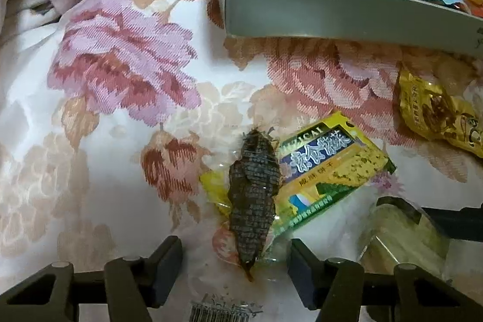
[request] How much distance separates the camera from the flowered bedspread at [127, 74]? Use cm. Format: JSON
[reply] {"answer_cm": 18.9}
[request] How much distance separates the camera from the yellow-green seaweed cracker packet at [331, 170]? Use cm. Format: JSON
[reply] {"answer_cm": 17.7}
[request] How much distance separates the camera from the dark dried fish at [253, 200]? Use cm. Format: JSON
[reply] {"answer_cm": 15.9}
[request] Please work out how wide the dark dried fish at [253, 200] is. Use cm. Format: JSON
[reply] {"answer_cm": 2.3}
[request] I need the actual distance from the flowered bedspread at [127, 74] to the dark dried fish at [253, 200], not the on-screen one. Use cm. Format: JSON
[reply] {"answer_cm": 11.0}
